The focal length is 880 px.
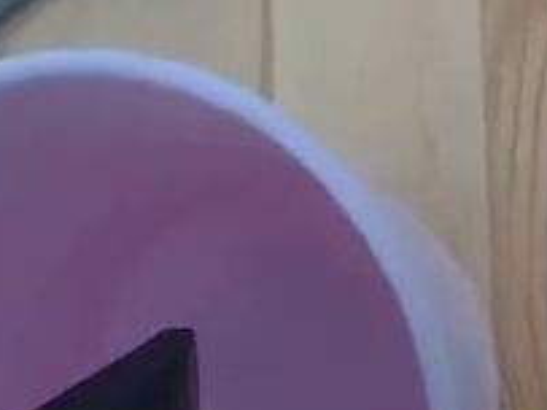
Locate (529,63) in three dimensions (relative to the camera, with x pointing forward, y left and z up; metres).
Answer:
(0.170, -0.051, 0.028)

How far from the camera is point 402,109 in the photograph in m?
0.177

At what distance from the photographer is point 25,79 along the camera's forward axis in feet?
0.317

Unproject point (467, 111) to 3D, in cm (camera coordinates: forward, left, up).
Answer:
(17.2, -3.9, 1.9)

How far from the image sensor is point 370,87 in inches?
7.05

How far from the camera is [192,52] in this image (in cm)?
19.2

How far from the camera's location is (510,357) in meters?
0.165

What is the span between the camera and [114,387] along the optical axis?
8.8cm

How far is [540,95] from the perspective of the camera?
168mm

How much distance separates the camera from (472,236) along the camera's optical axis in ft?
0.556

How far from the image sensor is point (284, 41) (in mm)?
186

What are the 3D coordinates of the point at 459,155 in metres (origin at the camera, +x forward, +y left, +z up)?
(0.172, -0.037, 0.010)
